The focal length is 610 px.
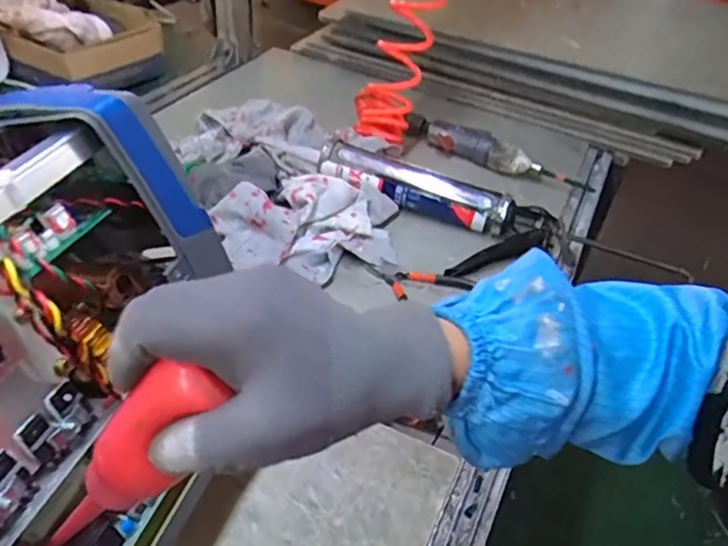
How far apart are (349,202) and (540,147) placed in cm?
52.3

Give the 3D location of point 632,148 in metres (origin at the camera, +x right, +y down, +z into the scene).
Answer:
(0.465, -0.215, 1.051)

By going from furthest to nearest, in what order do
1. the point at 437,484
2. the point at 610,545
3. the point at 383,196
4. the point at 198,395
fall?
1. the point at 610,545
2. the point at 383,196
3. the point at 437,484
4. the point at 198,395

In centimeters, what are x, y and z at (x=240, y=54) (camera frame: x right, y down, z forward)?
(-22.1, -39.1, 113.8)

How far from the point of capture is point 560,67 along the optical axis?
101.1 cm

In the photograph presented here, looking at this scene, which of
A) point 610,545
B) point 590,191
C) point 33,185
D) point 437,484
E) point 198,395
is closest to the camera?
point 198,395

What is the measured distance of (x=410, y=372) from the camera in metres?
0.274

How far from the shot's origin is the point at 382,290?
689 mm

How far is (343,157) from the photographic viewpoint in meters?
0.809

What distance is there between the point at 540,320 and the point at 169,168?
0.799 ft

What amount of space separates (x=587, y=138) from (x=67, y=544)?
3.307ft

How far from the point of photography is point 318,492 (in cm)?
48.0

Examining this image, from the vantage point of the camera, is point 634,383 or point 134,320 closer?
point 134,320

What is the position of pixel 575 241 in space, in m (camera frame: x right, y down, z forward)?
(0.267, -0.040, 0.764)

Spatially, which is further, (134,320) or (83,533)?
(83,533)

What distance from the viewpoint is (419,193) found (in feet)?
2.586

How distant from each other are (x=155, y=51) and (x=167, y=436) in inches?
36.42

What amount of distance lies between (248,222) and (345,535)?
14.48 inches

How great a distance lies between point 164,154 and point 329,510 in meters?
0.286

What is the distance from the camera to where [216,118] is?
2.866 ft

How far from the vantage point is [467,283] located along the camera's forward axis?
0.689 metres

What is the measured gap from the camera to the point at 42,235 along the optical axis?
32.3 centimetres

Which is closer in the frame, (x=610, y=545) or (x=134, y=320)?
(x=134, y=320)
